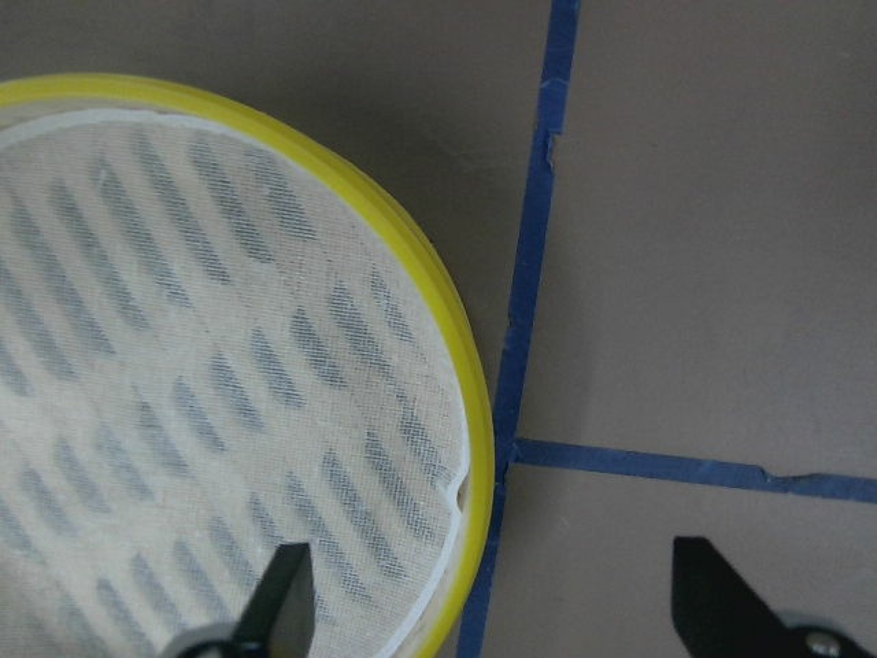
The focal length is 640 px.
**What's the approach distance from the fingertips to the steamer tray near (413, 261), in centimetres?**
3.3

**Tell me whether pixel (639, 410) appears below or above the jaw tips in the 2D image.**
above

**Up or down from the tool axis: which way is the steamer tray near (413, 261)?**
up

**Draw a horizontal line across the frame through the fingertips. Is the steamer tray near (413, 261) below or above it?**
above

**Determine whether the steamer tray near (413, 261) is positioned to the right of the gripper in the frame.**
no

